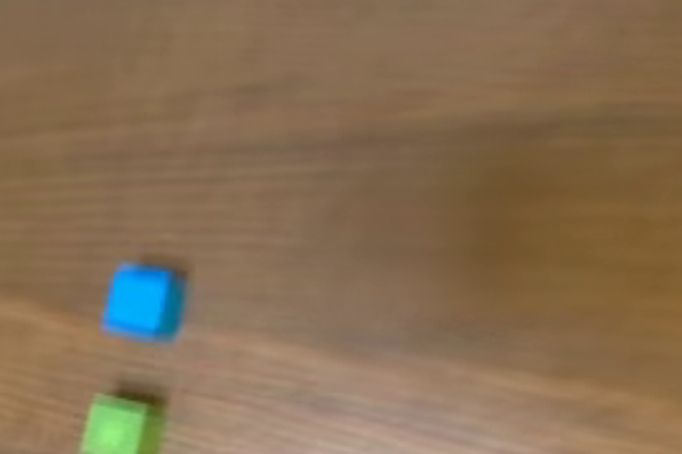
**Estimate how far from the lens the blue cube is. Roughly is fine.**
about 37 centimetres

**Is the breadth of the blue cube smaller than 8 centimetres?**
yes

